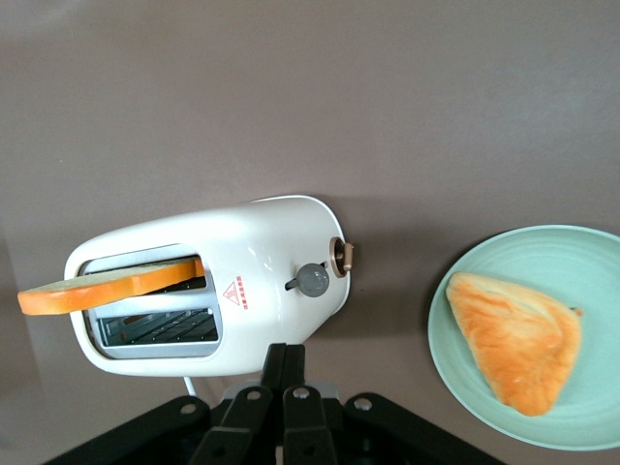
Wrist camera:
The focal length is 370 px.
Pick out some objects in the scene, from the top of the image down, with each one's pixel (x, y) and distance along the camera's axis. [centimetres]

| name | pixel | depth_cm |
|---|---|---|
| light green plate | [579, 266] | 31.5 |
| white toaster | [276, 269] | 26.7 |
| bread slice | [86, 292] | 24.5 |
| bread slice | [525, 342] | 30.2 |

